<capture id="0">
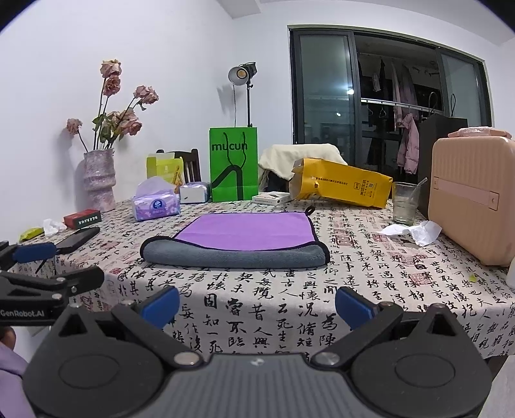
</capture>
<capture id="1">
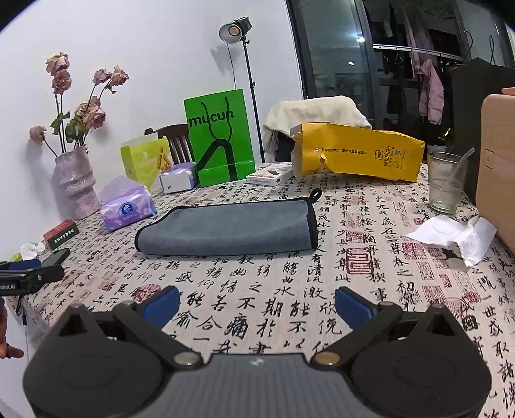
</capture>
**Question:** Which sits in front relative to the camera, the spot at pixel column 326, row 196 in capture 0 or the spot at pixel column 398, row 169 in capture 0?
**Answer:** The spot at pixel column 326, row 196 in capture 0.

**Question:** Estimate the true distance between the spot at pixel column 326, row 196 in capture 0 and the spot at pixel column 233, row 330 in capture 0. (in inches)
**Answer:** 20.6 in.

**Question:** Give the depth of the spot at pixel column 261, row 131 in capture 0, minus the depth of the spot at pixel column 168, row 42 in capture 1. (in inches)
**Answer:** 42.5 in.

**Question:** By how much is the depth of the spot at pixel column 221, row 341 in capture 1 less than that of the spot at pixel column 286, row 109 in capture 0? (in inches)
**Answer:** 71.9 in.

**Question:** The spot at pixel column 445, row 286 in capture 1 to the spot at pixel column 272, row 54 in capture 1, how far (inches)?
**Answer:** 80.8 in.

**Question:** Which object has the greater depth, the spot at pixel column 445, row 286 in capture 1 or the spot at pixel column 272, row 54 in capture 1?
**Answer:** The spot at pixel column 272, row 54 in capture 1.

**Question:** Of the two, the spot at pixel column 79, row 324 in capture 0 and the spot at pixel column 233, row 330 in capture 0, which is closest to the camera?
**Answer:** The spot at pixel column 79, row 324 in capture 0.

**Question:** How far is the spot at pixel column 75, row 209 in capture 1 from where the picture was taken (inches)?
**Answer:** 25.2 in.

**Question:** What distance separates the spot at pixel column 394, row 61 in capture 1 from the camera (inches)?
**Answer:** 77.8 in.

